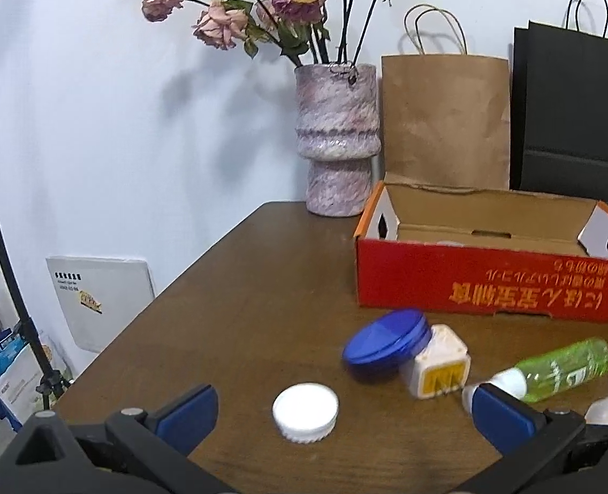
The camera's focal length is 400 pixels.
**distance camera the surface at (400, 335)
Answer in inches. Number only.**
10.0

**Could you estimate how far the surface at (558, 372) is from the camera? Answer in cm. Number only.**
22.1

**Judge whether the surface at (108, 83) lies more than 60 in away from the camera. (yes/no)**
no

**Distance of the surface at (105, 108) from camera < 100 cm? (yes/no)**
yes

